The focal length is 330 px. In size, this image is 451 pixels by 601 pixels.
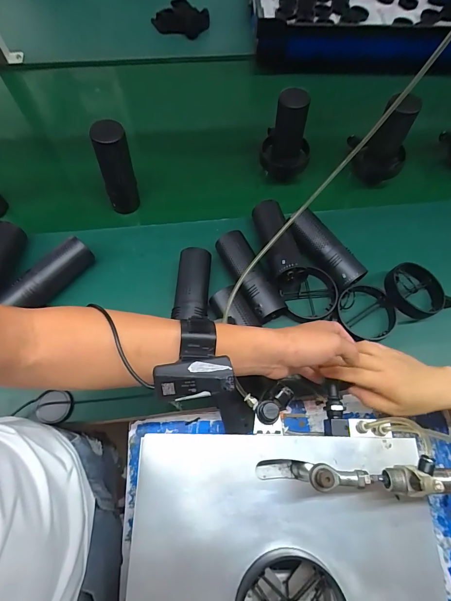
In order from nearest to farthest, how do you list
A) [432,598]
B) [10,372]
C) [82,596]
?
[10,372] < [432,598] < [82,596]

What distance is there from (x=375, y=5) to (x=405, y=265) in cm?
93.9

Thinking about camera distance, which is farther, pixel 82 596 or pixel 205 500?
pixel 82 596

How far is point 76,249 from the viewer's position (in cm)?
54.7

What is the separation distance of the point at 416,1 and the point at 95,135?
114.1 cm

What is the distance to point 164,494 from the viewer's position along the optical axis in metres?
0.338

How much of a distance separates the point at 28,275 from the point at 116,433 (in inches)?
13.32

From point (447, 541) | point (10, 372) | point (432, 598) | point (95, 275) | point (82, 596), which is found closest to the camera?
point (10, 372)

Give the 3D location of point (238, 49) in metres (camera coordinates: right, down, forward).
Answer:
(0.035, -0.692, 0.910)

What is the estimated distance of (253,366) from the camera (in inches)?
13.34

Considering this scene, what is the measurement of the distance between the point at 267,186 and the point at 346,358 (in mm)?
477

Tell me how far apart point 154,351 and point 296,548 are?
0.235m

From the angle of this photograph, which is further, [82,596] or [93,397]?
[93,397]

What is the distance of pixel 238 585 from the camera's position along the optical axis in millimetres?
308

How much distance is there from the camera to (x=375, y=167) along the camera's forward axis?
68.7 centimetres

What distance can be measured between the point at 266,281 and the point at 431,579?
0.397 m

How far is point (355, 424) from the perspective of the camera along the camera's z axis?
15.91 inches

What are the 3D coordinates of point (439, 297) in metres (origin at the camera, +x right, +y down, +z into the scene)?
(0.382, -0.006, 0.589)

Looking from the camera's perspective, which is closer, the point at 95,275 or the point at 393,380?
the point at 393,380

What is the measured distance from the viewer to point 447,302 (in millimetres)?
580

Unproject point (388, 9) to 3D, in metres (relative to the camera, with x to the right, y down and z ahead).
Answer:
(0.501, -0.895, 1.014)

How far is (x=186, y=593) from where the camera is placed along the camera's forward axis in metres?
0.305

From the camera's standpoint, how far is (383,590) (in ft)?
1.024
